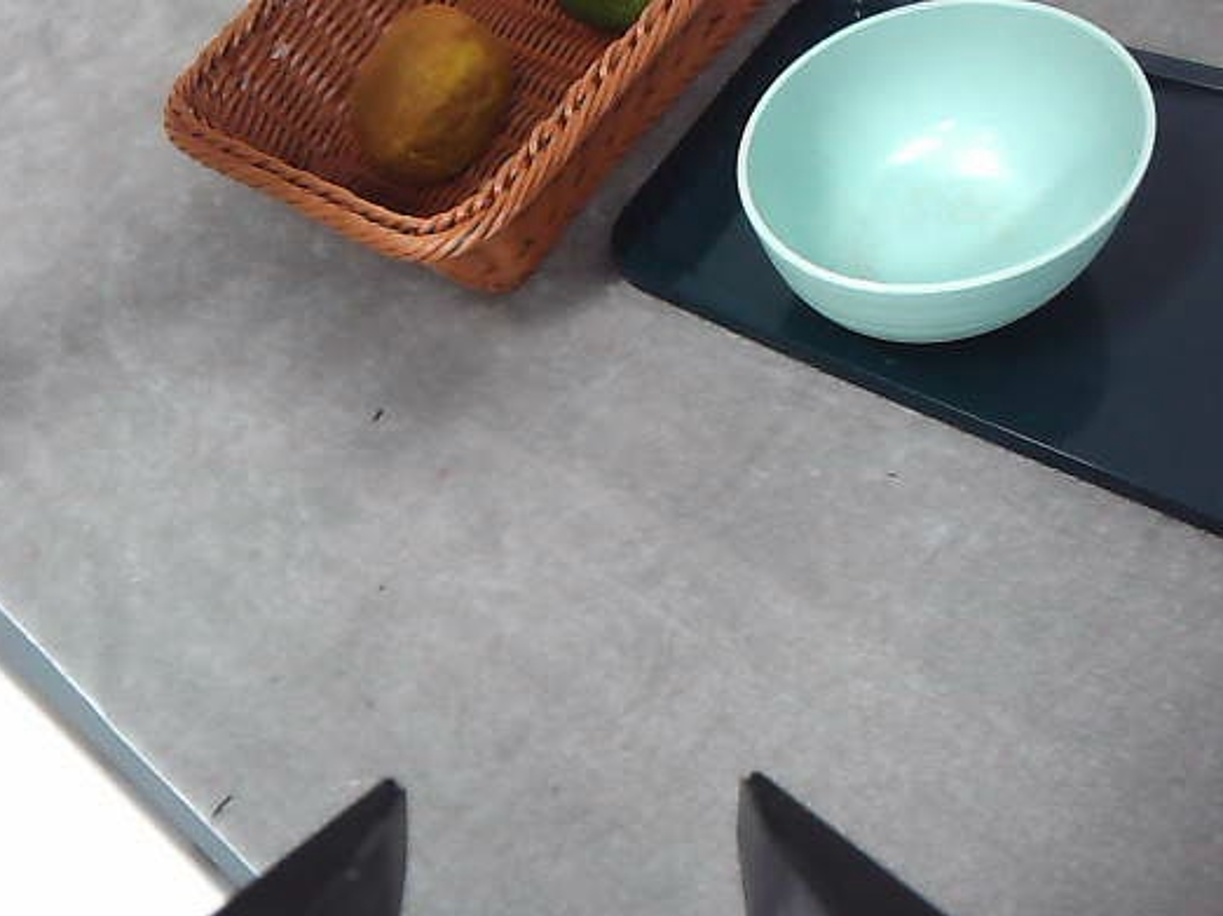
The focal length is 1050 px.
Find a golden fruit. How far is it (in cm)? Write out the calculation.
Pixel: (434, 90)
Edge pixels: (370, 54), (490, 142)
Size in pixels = √((490 - 370)² + (142 - 54)²) = 149 px
Actual size ≈ 5.8 cm
Depth = focal length · actual size / size in pixels = 1050 · 5.8 / 149 = 40.9 cm
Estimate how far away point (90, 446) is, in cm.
45.7
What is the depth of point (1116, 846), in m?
0.28
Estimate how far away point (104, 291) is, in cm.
50.1
